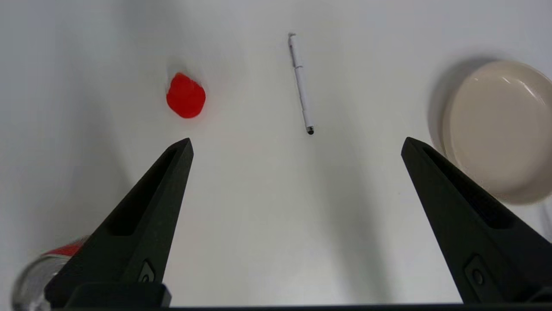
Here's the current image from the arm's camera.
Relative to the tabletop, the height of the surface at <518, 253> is 306 mm.
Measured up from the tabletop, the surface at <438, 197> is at 279 mm.
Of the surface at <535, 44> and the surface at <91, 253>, the surface at <91, 253> is higher.
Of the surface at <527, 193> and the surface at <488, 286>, the surface at <527, 193> is lower.
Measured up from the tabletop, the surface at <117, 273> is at 295 mm.
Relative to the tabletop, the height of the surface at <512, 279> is 308 mm.
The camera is 365 mm above the tabletop.
